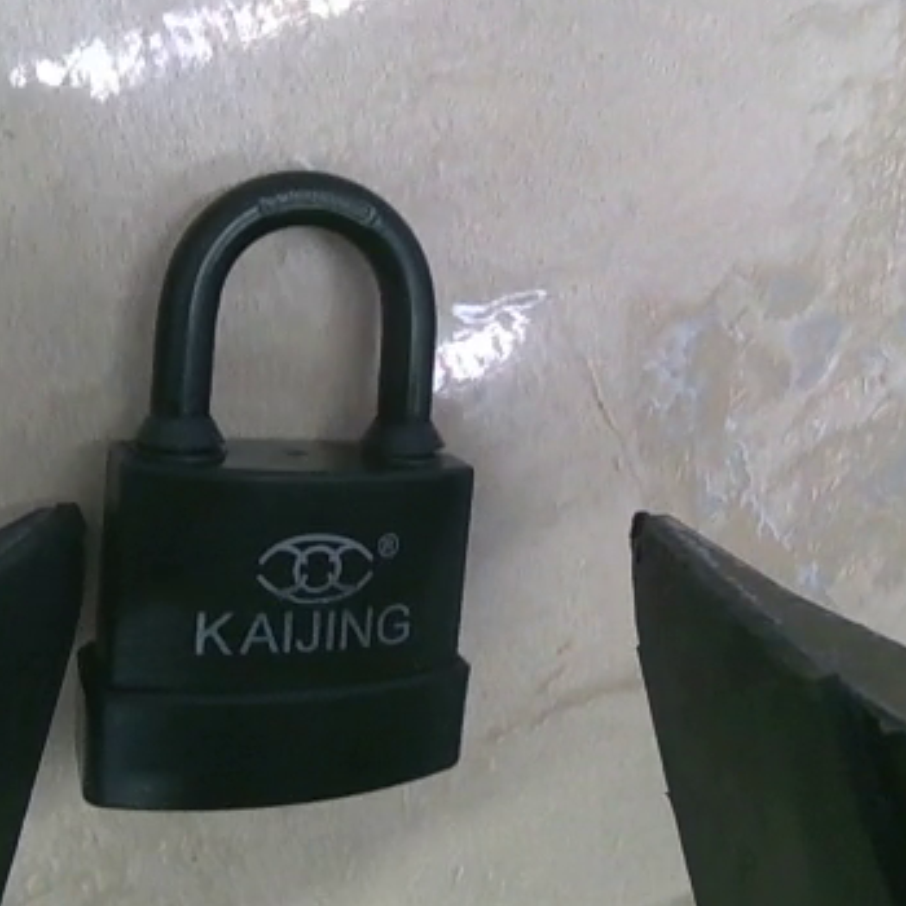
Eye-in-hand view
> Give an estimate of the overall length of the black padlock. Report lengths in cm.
9.0 centimeters
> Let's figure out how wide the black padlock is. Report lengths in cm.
5.3 centimeters
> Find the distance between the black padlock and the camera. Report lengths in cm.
14.2 centimeters
